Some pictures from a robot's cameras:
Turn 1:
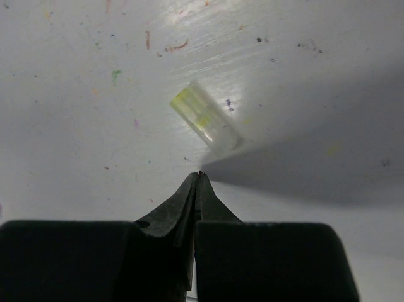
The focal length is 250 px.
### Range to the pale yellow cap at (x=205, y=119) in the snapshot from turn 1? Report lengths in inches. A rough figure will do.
5 in

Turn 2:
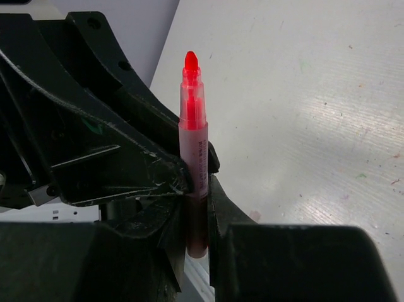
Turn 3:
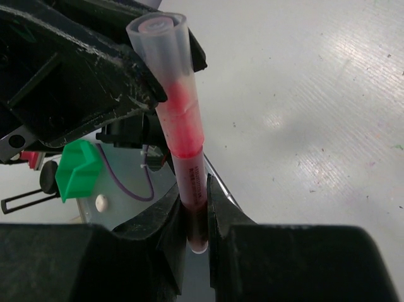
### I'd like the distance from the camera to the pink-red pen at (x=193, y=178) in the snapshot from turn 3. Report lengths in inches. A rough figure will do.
4 in

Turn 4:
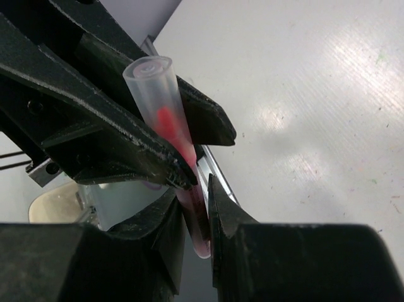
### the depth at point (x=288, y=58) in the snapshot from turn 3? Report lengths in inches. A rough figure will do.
14 in

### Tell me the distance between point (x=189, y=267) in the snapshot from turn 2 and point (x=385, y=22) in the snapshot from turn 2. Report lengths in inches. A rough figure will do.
19 in

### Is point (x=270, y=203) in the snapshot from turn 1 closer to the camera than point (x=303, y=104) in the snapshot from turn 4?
yes

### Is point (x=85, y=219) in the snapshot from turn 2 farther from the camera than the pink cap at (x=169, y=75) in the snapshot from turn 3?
yes

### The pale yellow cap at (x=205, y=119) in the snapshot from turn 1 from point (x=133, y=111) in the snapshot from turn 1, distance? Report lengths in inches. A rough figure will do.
2 in

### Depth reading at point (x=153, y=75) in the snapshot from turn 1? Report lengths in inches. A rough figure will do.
5 in

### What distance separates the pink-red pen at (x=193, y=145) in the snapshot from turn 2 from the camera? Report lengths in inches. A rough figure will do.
4 in

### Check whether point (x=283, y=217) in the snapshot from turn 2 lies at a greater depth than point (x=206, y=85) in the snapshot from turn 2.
no

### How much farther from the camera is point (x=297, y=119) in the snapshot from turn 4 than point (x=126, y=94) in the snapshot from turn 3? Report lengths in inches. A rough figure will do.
14 in

